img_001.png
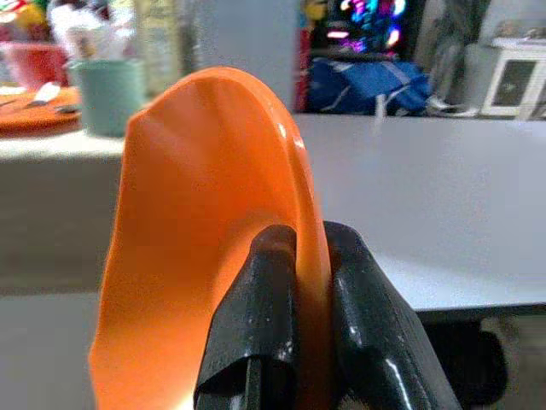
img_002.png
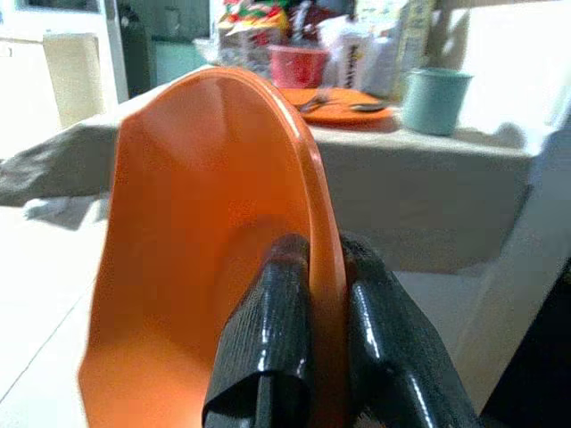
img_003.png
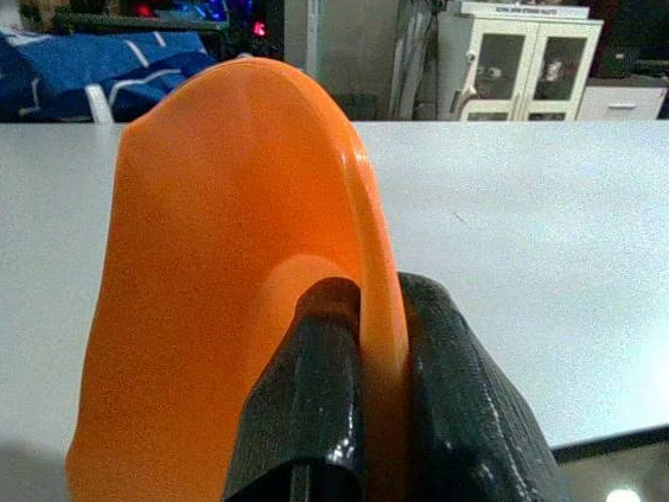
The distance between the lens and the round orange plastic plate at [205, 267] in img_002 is 0.195 m.
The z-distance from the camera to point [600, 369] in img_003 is 0.309 m.
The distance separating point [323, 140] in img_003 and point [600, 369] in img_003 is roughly 0.297 m.
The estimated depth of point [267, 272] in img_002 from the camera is 0.071 m.
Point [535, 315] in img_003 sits 0.356 m from the camera.
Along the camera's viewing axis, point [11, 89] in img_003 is 0.765 m out.
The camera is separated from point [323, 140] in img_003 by 0.087 m.
